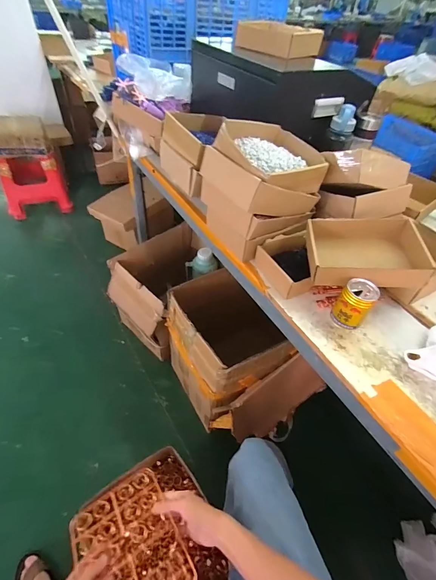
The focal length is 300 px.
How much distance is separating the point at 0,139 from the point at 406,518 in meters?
2.346

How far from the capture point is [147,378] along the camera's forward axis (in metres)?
1.182

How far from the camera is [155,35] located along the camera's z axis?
1.026m

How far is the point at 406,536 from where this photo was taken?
33.82 inches

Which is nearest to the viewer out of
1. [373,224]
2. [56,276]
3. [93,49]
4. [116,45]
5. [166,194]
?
[373,224]

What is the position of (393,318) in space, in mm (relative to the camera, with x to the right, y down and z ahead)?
(371, 61, 624)

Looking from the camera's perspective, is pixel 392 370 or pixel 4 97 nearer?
pixel 392 370

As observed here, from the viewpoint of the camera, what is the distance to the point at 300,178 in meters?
0.599

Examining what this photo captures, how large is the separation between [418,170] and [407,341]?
80.82 inches

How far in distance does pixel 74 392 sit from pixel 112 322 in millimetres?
326

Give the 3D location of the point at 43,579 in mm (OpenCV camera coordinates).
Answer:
(-449, 747, 759)

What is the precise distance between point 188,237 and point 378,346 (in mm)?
929

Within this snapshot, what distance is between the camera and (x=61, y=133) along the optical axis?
5.916ft

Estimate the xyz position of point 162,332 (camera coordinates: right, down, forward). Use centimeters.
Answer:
(-21.5, 16.4, 114.8)

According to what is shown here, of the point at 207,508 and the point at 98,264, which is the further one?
the point at 98,264

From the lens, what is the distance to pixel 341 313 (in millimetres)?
578

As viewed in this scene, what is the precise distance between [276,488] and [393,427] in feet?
0.738

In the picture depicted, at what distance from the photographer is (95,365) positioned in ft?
4.038

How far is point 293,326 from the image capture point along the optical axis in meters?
0.610

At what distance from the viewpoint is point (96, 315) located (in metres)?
1.366

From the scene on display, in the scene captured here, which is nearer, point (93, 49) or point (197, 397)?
point (197, 397)

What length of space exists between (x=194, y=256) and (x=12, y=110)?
1.576 metres

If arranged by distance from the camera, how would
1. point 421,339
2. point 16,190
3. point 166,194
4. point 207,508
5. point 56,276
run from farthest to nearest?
point 16,190, point 56,276, point 166,194, point 421,339, point 207,508
